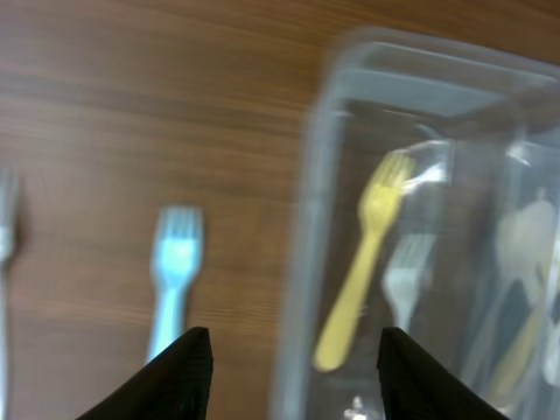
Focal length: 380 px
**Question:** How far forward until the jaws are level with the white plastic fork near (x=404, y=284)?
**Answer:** Along the gripper's pointing direction, the white plastic fork near (x=404, y=284) lies ahead of the fingertips by 15.9 centimetres.

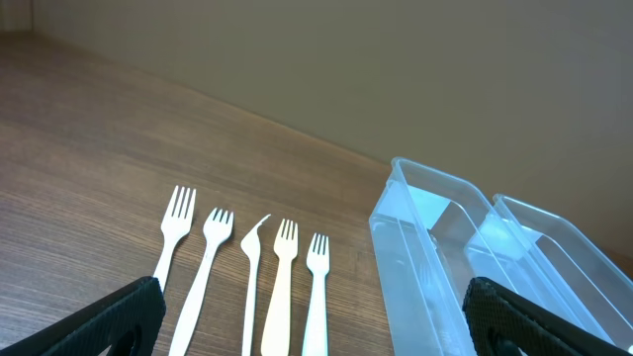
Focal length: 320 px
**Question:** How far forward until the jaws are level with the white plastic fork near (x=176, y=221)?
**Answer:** Along the gripper's pointing direction, the white plastic fork near (x=176, y=221) lies ahead of the fingertips by 20.0 centimetres.

